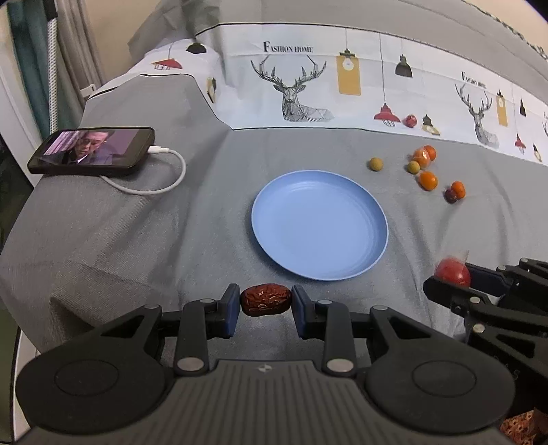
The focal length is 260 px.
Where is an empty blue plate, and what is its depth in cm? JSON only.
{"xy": [360, 264], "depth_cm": 32.8}
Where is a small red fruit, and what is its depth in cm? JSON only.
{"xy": [410, 121], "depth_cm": 54.7}
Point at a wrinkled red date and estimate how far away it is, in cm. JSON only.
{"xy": [266, 299], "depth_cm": 13.5}
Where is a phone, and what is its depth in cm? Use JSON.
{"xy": [92, 151], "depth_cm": 22.3}
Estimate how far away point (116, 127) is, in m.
0.252
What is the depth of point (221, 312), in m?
0.101
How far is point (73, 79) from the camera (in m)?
0.532
